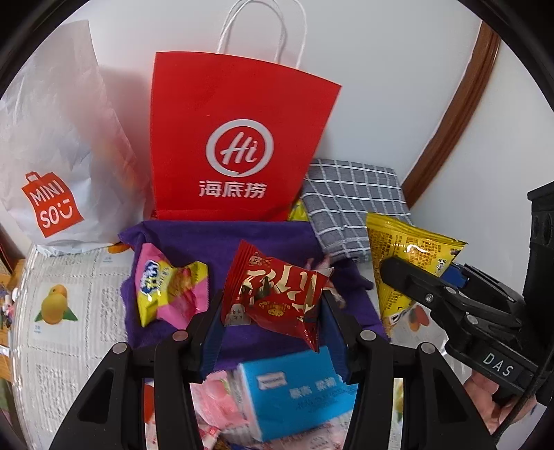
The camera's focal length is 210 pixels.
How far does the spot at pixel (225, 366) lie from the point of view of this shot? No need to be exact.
8 inches.

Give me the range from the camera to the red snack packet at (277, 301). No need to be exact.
4 inches.

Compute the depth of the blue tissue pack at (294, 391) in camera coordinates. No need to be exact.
7 inches.

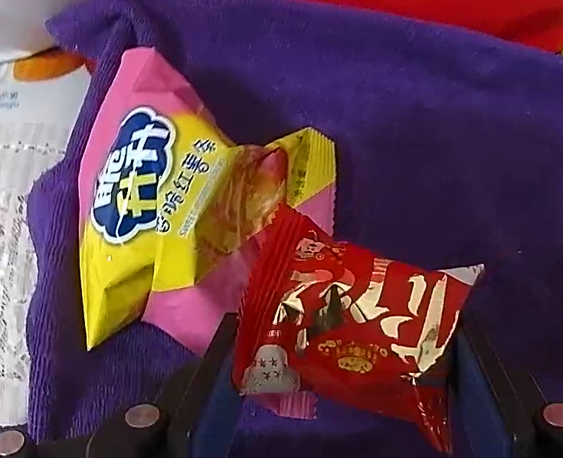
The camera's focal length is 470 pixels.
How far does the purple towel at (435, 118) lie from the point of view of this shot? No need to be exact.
9 inches.

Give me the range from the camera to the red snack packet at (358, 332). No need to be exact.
4 inches.

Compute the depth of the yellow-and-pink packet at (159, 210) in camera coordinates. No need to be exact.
5 inches.

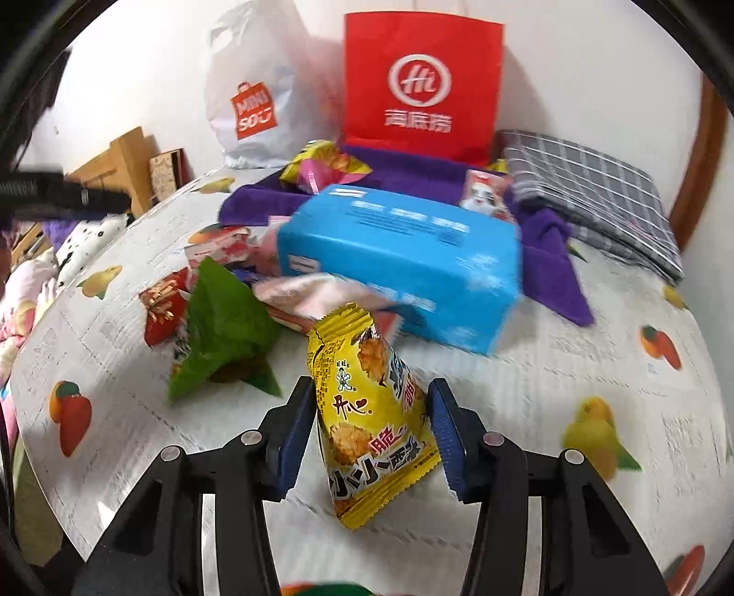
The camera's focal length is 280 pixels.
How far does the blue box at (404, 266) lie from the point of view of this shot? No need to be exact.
6 inches.

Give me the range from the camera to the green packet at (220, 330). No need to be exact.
5 inches.

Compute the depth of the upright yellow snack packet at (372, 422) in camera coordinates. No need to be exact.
4 inches.

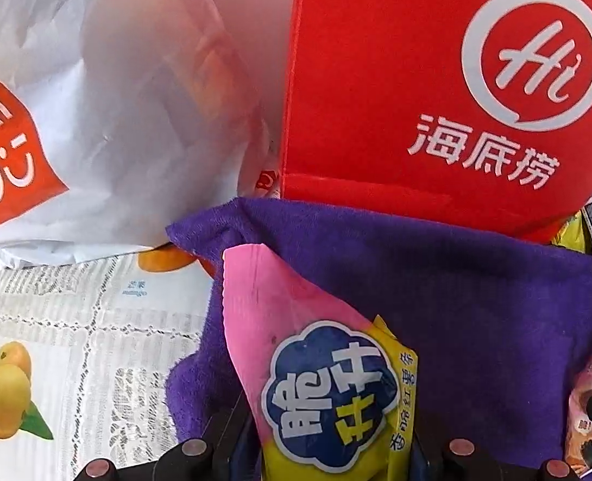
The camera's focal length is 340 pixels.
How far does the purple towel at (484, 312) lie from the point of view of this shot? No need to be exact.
8 inches.

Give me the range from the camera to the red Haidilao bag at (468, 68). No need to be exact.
5 inches.

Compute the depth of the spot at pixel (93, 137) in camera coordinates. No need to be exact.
5 inches.

